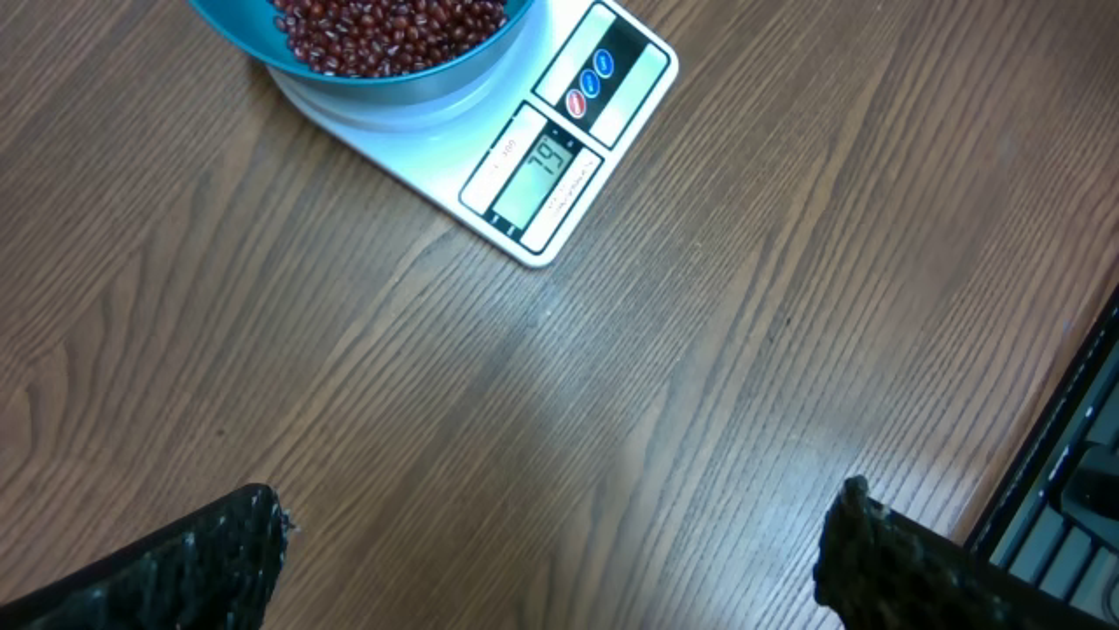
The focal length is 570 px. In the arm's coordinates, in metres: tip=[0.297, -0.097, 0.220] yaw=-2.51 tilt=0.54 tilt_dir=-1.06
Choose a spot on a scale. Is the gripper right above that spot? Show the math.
Scale: pixel (560, 149)
Where the gripper would land: (530, 408)
Error right in the picture ≈ 0.014 m
Error up in the picture ≈ 0.145 m
Picture right, in the arm's axes = (cos(yaw), sin(yaw)) = (cos(-2.51), sin(-2.51)) = (-0.807, -0.590)
Picture up, in the arm's axes = (-sin(yaw), cos(yaw)) = (0.590, -0.807)
Move = error right * picture right + error up * picture up = 0.014 * (-0.807, -0.590) + 0.145 * (0.590, -0.807) = (0.074, -0.125) m
Goal = tip + move = (0.297, -0.097) + (0.074, -0.125) = (0.371, -0.222) m
Distance to move = sqrt(0.074^2 + (-0.125)^2) = 0.145 m
Lined up (within 0.02 m)? 0.145 >= 0.02, so no
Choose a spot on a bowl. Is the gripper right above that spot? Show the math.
Bowl: pixel (403, 88)
Where the gripper would land: (530, 408)
Error right in the picture ≈ -0.058 m
Error up in the picture ≈ 0.141 m
Picture right, in the arm's axes = (cos(yaw), sin(yaw)) = (cos(-2.51), sin(-2.51)) = (-0.807, -0.590)
Picture up, in the arm's axes = (-sin(yaw), cos(yaw)) = (0.590, -0.807)
Move = error right * picture right + error up * picture up = -0.058 * (-0.807, -0.590) + 0.141 * (0.590, -0.807) = (0.130, -0.080) m
Goal = tip + move = (0.297, -0.097) + (0.130, -0.080) = (0.427, -0.177) m
Distance to move = sqrt(0.130^2 + (-0.080)^2) = 0.153 m
Lined up (within 0.02 m)? 0.153 >= 0.02, so no
